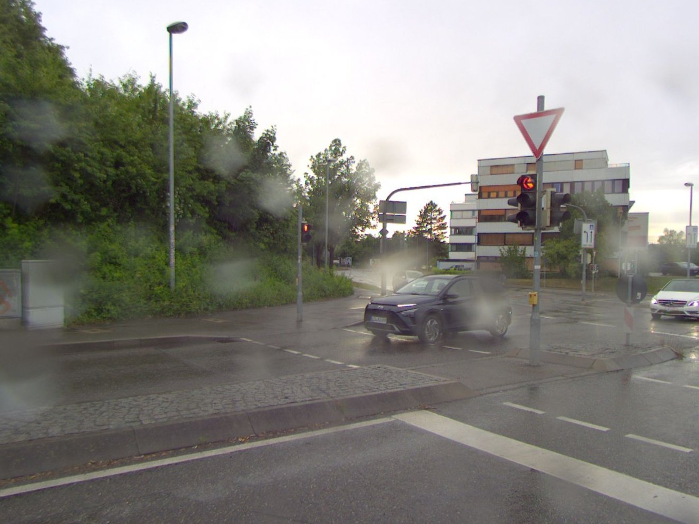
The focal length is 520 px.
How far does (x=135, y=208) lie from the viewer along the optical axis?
61.9ft

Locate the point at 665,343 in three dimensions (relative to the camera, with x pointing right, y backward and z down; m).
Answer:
(6.15, -10.18, 1.53)

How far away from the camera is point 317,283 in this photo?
75.4 feet

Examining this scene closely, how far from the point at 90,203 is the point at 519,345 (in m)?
13.2

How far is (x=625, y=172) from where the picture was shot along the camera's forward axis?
65.2 meters

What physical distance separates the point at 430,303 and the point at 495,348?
6.79ft

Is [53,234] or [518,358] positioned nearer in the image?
[518,358]

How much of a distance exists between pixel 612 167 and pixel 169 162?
62003mm

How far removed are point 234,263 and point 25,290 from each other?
385 inches

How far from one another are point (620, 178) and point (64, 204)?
220ft

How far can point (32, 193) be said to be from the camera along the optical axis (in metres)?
15.6

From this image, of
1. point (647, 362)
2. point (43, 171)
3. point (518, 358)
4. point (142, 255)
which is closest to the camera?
point (518, 358)

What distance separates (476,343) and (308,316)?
5.65 m

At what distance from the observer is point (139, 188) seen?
18305mm

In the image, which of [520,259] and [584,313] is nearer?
[584,313]

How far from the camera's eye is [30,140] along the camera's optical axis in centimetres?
1348

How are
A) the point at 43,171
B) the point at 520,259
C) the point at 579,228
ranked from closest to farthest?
1. the point at 43,171
2. the point at 579,228
3. the point at 520,259

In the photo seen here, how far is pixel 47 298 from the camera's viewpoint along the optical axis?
11.3 meters

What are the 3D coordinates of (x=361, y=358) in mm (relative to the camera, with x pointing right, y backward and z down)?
(199, -8619, 1550)

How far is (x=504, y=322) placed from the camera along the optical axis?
43.4 ft

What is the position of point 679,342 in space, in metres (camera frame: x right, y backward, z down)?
(7.28, -11.51, 1.71)

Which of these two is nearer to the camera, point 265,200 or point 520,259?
point 265,200

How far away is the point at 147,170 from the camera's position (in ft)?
56.3
